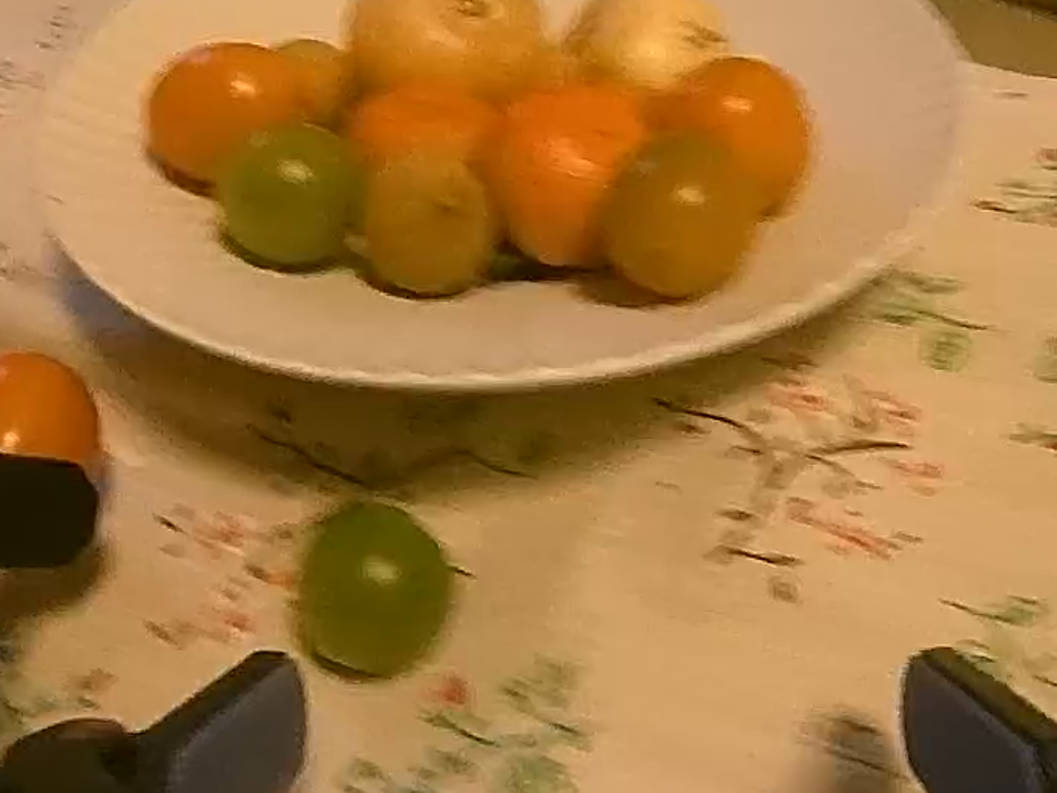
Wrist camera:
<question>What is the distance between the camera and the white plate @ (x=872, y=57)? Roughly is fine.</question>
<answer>The white plate @ (x=872, y=57) sits about 10 in away.</answer>
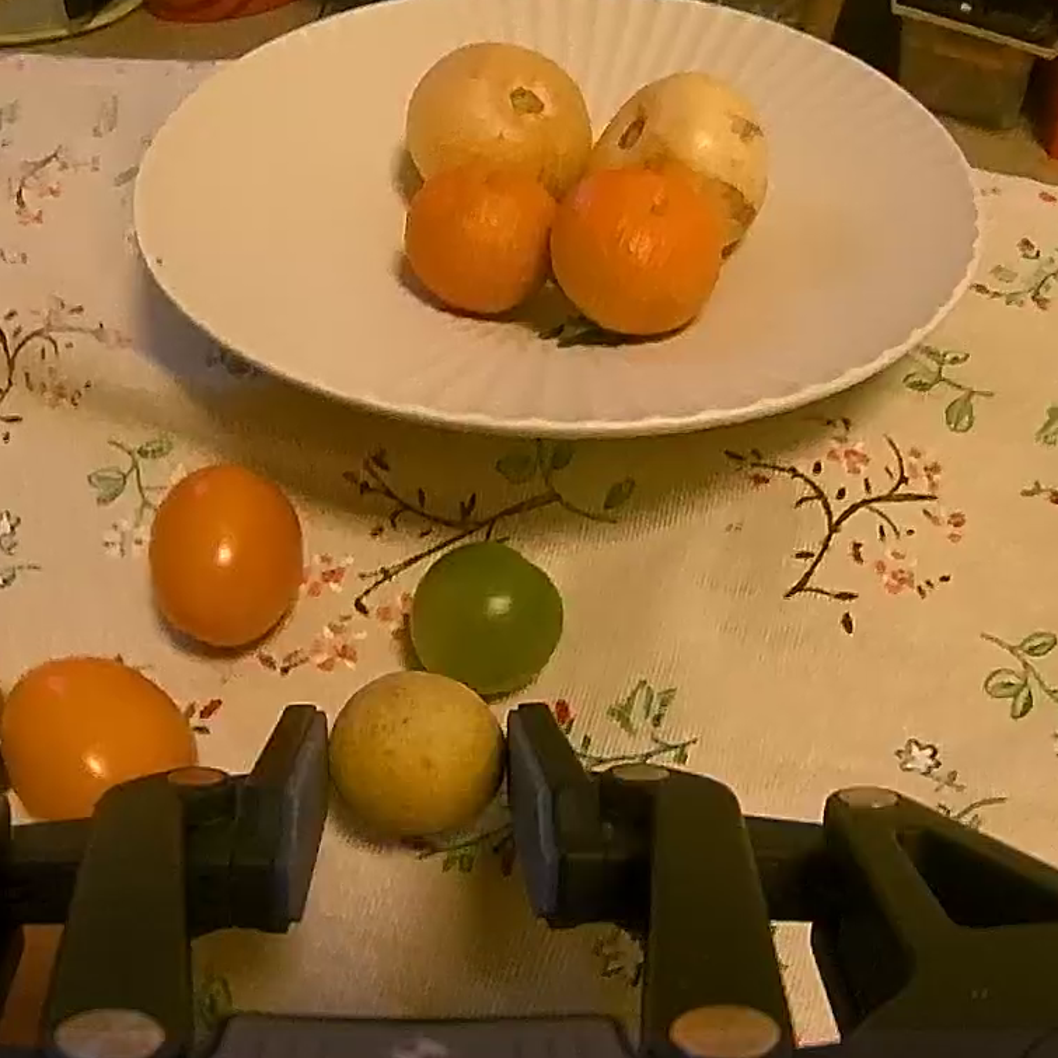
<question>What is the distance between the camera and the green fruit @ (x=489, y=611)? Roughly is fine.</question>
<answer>The green fruit @ (x=489, y=611) sits about 7 in away.</answer>
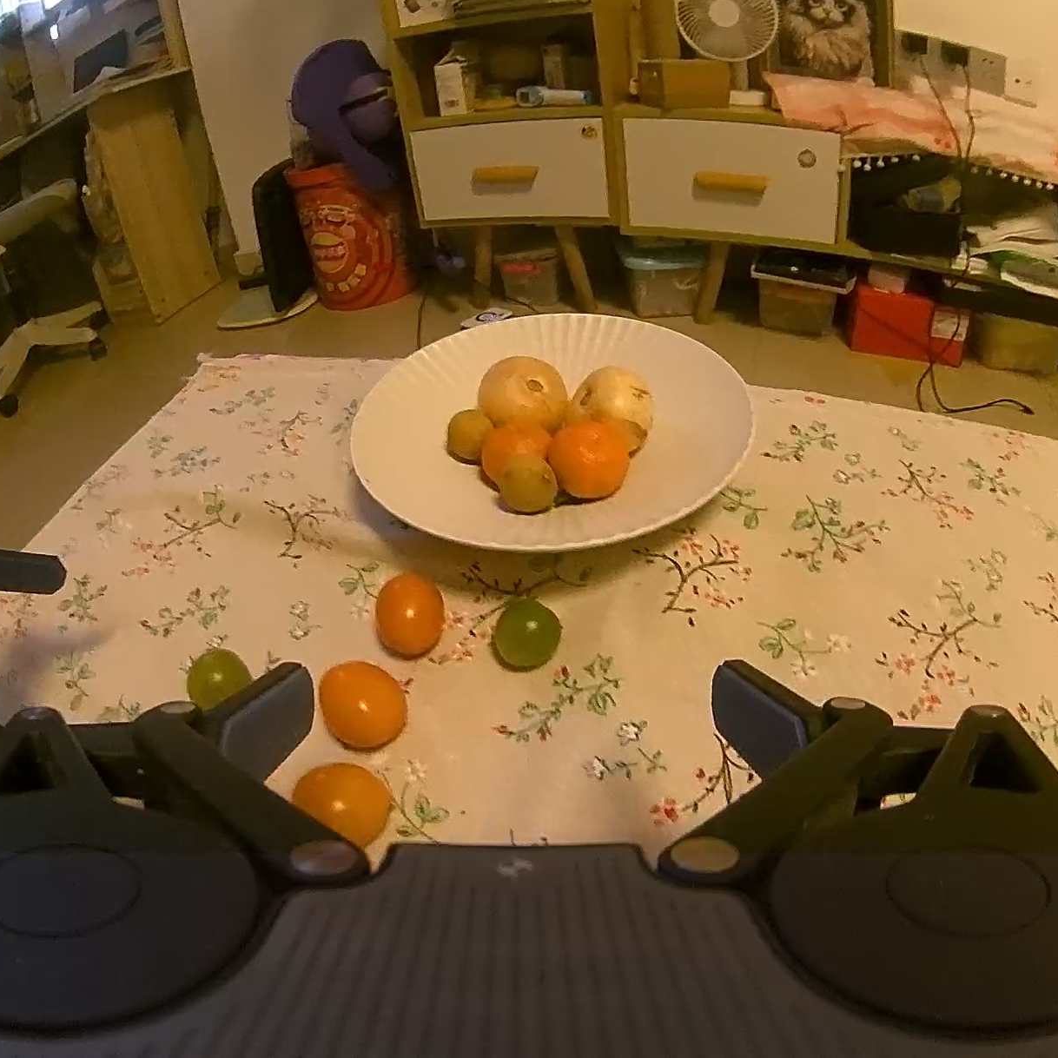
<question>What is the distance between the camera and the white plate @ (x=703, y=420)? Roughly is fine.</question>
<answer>The white plate @ (x=703, y=420) sits about 13 in away.</answer>
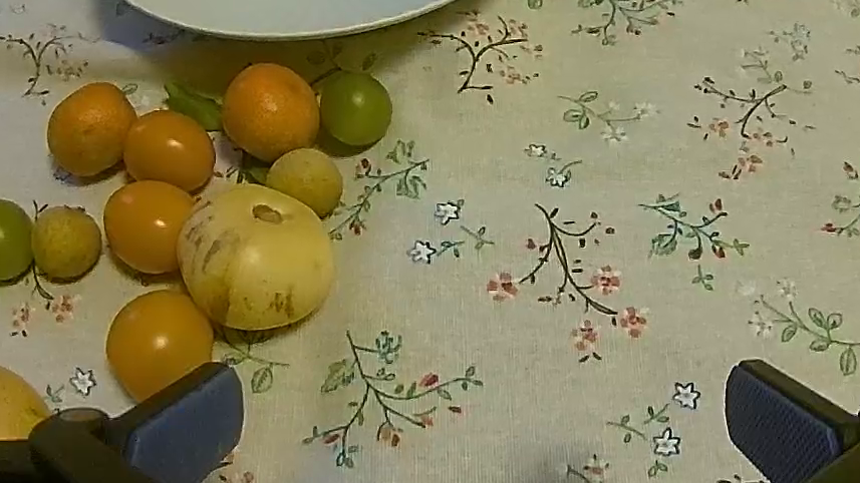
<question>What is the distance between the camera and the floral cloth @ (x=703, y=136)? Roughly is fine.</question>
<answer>The floral cloth @ (x=703, y=136) sits about 12 in away.</answer>
